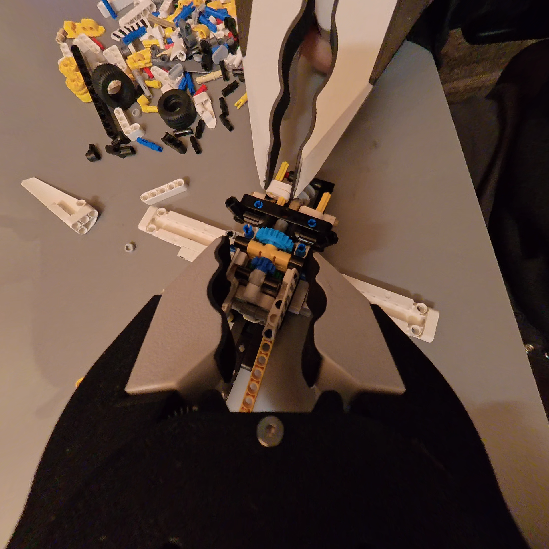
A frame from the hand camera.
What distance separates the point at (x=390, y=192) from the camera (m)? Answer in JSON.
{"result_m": 0.182}
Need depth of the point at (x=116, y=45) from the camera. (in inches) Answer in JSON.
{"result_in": 8.9}
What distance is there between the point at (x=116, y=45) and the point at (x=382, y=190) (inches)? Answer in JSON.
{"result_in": 11.5}
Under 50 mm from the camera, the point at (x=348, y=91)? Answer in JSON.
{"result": false}
